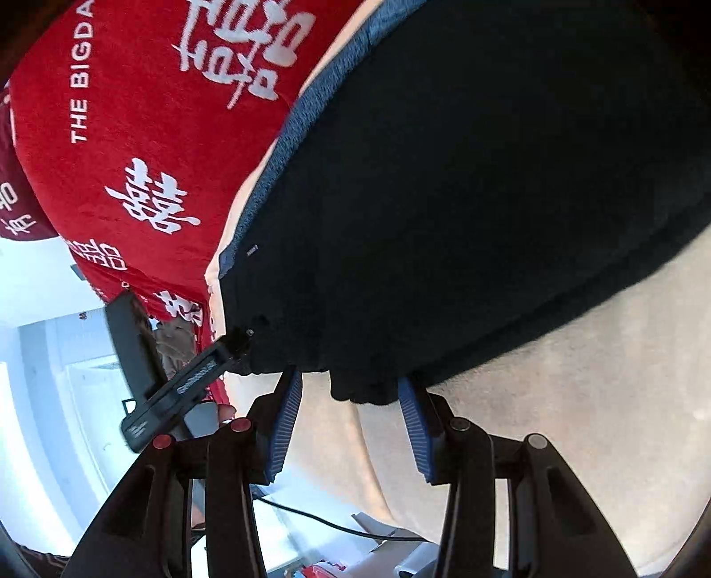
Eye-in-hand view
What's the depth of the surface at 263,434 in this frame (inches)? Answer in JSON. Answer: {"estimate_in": 2.9}
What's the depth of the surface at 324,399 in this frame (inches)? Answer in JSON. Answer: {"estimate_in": 9.7}
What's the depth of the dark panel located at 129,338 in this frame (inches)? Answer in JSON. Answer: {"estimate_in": 6.2}
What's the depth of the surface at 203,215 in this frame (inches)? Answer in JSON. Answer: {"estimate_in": 17.1}
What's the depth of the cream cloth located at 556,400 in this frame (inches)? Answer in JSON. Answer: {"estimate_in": 3.1}
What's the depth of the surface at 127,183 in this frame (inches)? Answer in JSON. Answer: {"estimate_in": 12.7}
